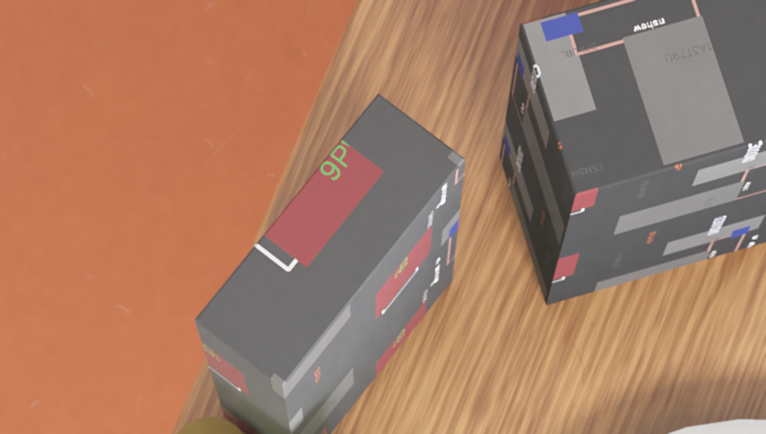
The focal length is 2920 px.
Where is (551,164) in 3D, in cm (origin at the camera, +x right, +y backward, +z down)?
(5.8, -100.6, -1.8)

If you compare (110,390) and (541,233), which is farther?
(110,390)

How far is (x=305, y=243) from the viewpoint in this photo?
3.127ft

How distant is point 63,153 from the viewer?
208.8 cm

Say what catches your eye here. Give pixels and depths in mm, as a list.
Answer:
- box [336, 278]: 950 mm

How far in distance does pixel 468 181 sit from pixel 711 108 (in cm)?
19.4

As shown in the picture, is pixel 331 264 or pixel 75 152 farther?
pixel 75 152

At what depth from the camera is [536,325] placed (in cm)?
114.0

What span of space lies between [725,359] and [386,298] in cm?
18.2

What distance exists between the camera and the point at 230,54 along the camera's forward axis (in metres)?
2.10

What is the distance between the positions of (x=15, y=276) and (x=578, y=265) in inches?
40.92

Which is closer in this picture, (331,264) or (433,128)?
(331,264)

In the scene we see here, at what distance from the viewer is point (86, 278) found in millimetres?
2066

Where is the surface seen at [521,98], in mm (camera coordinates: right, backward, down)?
(49, -1035, -42)

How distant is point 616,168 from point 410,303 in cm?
13.6

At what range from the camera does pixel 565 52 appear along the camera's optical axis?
0.98 metres

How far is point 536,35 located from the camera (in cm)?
98.2

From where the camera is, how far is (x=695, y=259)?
44.79 inches
